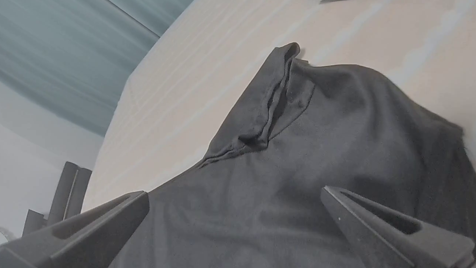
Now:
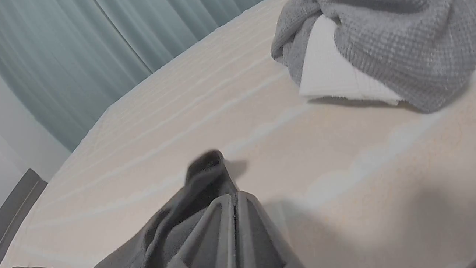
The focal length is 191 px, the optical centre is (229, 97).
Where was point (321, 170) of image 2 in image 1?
[336, 31]
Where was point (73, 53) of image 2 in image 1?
[78, 40]
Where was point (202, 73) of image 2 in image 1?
[224, 13]
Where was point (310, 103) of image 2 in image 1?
[320, 3]
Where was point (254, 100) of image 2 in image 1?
[282, 13]
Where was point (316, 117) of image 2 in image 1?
[326, 9]
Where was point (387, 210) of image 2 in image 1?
[374, 36]
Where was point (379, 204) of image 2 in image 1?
[369, 35]
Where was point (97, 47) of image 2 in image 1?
[101, 26]
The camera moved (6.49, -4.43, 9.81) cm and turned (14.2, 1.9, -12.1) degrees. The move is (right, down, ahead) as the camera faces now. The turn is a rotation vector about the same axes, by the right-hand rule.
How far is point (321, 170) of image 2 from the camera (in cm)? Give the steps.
Same point in image 1: (336, 31)
Lens distortion: too large to triangulate
Estimated depth ≈ 10.7 cm
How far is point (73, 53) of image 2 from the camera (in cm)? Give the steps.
Same point in image 1: (78, 40)
Lens distortion: too large to triangulate
Estimated depth ≈ 128.0 cm
